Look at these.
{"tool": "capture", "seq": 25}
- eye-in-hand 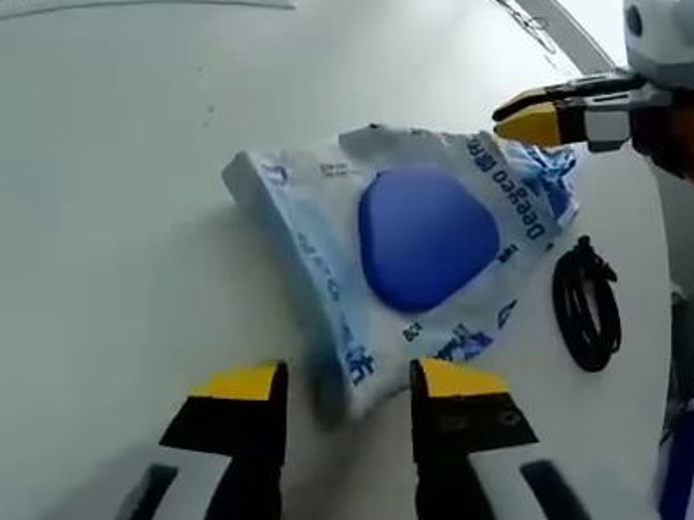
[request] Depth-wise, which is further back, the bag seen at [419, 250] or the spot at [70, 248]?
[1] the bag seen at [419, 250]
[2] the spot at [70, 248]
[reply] [1] the bag seen at [419, 250]
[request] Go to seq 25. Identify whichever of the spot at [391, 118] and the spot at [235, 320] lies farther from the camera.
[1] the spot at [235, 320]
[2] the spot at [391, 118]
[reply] [2] the spot at [391, 118]
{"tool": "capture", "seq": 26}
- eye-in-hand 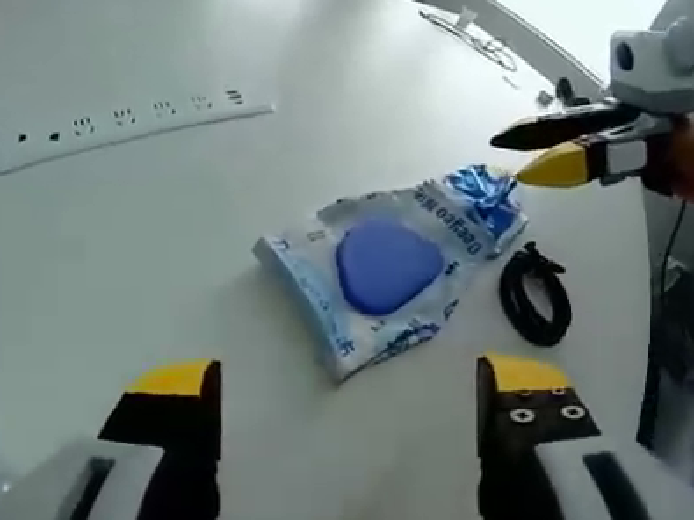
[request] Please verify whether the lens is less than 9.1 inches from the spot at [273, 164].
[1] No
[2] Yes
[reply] [1] No
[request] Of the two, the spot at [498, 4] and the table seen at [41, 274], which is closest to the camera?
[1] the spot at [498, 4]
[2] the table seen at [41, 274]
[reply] [2] the table seen at [41, 274]
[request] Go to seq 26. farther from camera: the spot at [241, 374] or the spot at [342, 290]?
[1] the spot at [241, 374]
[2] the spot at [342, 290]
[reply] [2] the spot at [342, 290]
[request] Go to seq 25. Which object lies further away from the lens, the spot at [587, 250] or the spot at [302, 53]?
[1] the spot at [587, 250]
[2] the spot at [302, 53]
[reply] [1] the spot at [587, 250]
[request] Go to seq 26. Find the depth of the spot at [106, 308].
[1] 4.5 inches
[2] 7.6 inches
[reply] [2] 7.6 inches
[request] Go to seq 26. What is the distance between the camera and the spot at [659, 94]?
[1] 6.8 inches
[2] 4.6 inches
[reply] [1] 6.8 inches
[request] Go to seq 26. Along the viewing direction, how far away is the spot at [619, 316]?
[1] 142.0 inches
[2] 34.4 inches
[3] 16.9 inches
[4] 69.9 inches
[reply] [3] 16.9 inches
